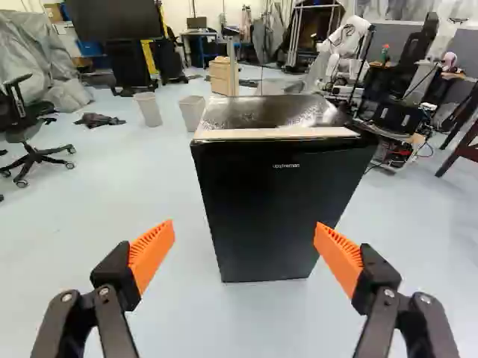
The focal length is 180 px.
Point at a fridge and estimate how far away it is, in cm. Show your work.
Location: (264, 209)
Opposite edges: (200, 192), (359, 182)
Size in the image = √((359 − 200)² + (192 − 182)²) = 159 px
Physical size ≈ 46.0 cm
Depth = focal length × physical size ÷ size in the image = 180 × 46.0 ÷ 159 = 52.1 cm
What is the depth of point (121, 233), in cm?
116.0
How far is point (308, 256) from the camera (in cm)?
80.1
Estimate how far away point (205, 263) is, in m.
1.005
